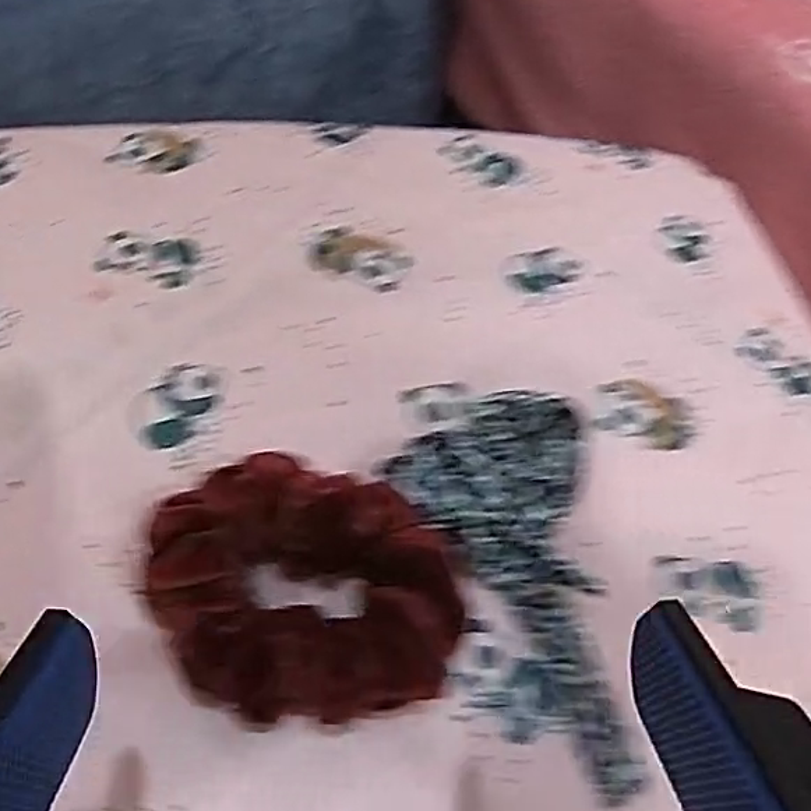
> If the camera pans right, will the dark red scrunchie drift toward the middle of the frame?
No.
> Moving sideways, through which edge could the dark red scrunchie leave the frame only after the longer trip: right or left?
Right.
